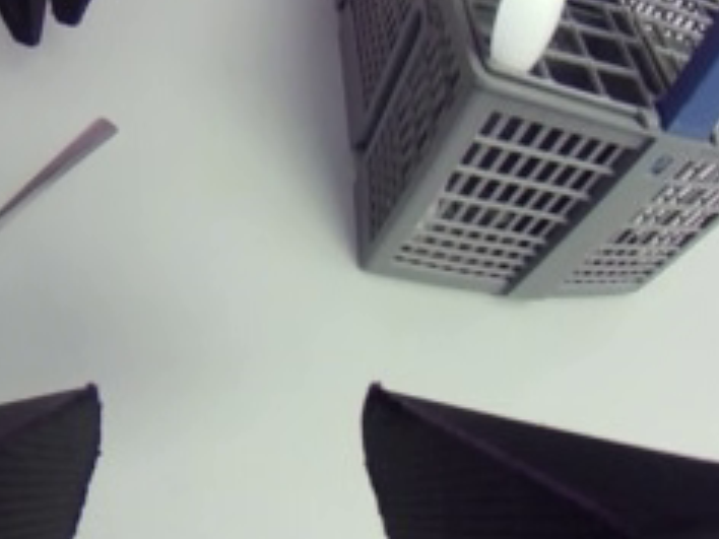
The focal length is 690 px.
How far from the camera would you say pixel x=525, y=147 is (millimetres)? I'd estimate 214 mm.
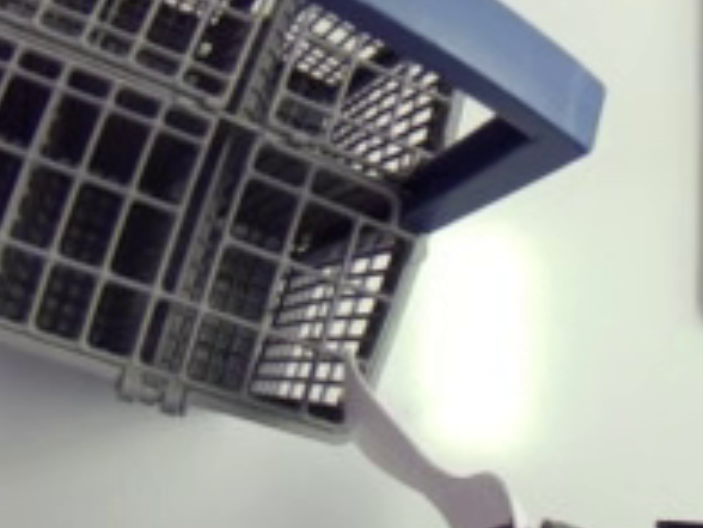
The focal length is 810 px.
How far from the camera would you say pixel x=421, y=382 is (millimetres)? I'd estimate 364 mm.
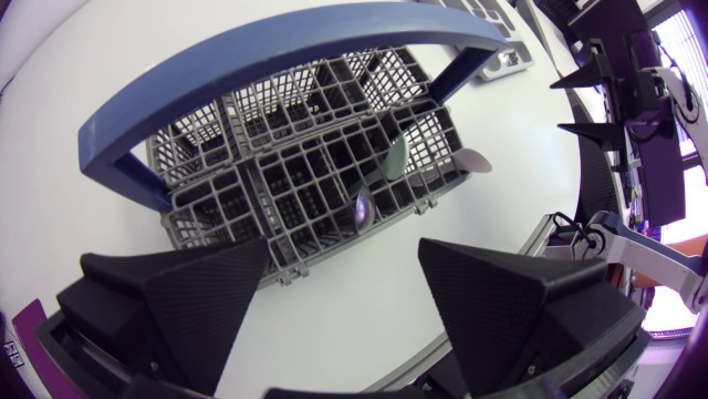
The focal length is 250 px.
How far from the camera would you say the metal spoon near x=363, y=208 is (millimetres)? I'd estimate 138 mm.
